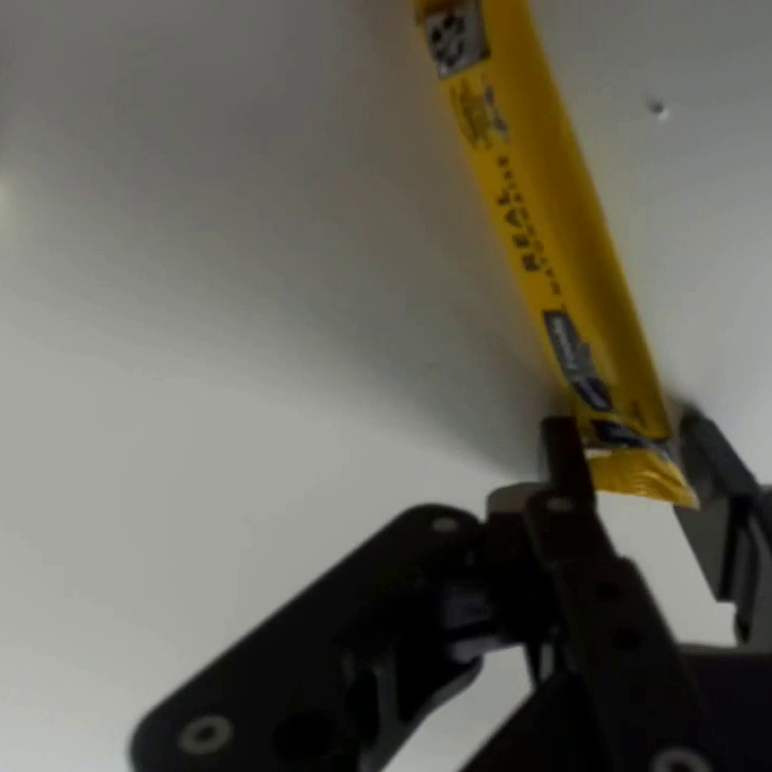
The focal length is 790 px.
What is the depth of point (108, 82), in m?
0.148
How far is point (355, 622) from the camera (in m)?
0.098
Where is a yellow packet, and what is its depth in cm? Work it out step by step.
Pixel: (555, 235)
Edges: (511, 267), (609, 232)
Size in pixels = √((609 − 511)² + (267 − 232)²) = 104 px
Physical size ≈ 1.9 cm
Depth = focal length × physical size / size in pixels = 790 × 1.9 / 104 = 14.4 cm
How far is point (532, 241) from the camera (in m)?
0.140
